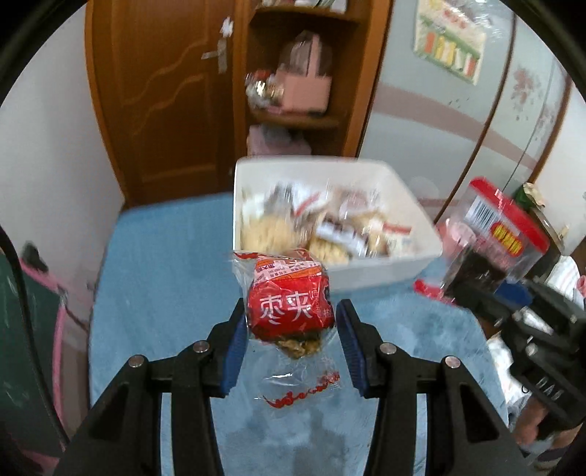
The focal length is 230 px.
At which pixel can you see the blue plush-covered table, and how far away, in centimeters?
[154,286], 30.6 centimeters

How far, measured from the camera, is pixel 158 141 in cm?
107.1

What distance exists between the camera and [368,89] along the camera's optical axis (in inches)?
21.11

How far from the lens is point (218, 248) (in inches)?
14.27

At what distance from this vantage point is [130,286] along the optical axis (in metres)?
0.298

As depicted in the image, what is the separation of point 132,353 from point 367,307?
1.165ft

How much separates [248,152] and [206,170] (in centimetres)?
33.5

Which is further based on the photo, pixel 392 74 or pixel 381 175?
pixel 392 74

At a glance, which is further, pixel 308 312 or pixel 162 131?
pixel 162 131

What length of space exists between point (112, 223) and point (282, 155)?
1.135 meters

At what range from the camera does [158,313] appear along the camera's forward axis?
0.279 metres

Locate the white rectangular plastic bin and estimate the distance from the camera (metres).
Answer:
(384, 270), 0.294 metres

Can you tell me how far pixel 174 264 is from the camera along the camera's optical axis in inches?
13.16

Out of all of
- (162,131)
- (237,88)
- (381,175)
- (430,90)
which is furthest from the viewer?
(162,131)

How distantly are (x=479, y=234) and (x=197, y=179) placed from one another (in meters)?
1.529

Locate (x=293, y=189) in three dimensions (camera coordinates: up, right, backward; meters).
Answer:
(0.095, 0.004, -0.354)

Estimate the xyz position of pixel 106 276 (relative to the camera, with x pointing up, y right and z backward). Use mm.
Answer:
(-51, -328, -300)

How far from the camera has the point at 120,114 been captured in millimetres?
837

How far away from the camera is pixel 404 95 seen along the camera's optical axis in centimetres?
57.7
